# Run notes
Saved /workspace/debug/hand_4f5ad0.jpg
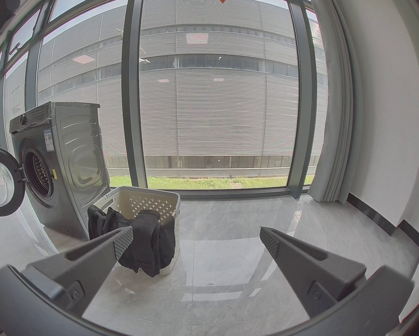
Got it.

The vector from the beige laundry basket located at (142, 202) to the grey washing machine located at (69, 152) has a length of 48.9 cm.
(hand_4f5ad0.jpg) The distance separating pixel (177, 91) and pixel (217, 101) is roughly 32.8 cm.
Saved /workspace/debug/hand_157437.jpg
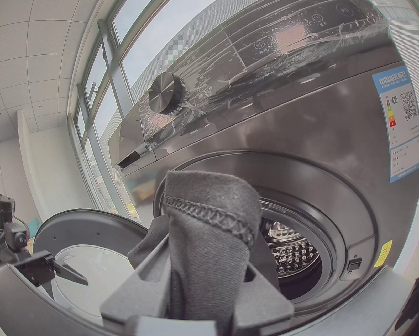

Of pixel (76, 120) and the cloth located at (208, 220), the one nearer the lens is the cloth located at (208, 220).
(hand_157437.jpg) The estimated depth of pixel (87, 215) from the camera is 23.6 cm.
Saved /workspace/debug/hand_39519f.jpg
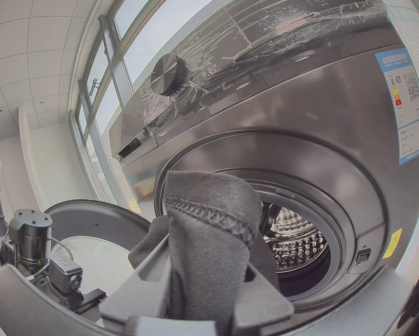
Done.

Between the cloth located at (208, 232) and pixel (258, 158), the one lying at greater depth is pixel (258, 158).
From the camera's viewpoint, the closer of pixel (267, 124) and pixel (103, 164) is pixel (267, 124).
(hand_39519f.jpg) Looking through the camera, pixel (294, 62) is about 9.4 cm away.
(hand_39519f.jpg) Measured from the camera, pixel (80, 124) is 253.1 cm away.
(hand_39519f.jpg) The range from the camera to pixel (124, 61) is 111.9 cm.
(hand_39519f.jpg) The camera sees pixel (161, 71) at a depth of 15.2 cm.
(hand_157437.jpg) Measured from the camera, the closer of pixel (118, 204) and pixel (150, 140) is pixel (150, 140).
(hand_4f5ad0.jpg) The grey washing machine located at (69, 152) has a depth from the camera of 48.5 cm.
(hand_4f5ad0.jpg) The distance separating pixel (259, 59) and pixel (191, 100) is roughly 68.0 cm.
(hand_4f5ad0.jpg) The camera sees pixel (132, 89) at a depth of 82.2 cm.
